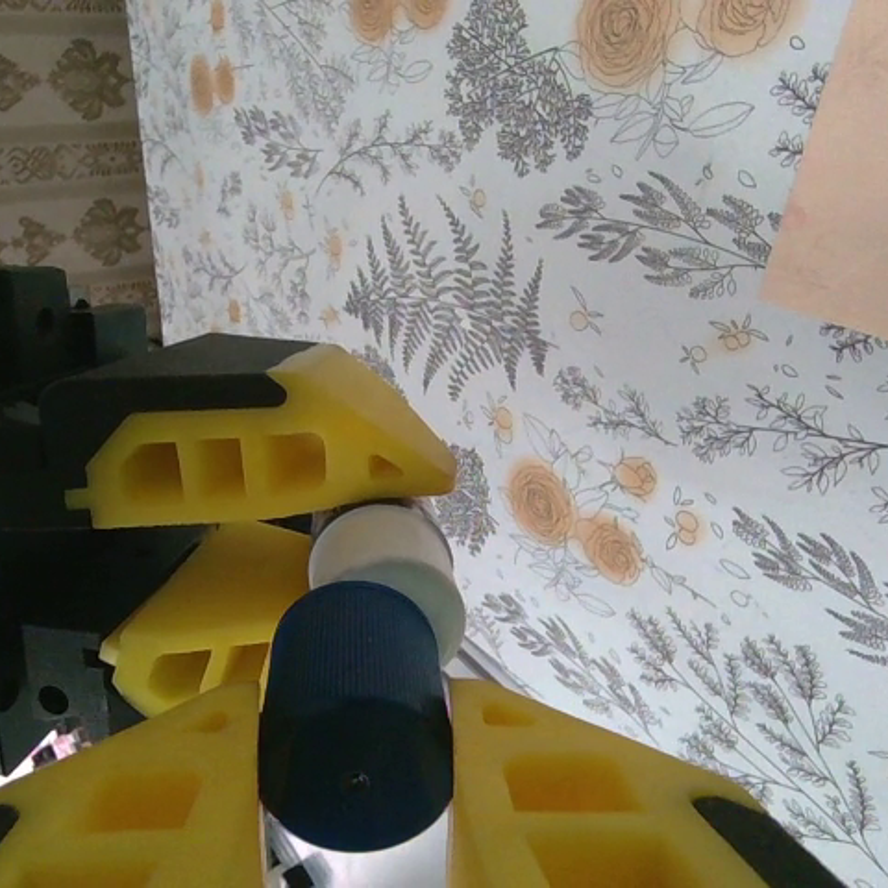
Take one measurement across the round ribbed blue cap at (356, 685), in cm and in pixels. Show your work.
Physical size ≈ 3.4 cm
Edges: (356, 581), (356, 850)
Apparent size = 850 − 581 = 269 px
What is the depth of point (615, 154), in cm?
25.5
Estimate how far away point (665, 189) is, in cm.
24.3
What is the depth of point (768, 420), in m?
0.233
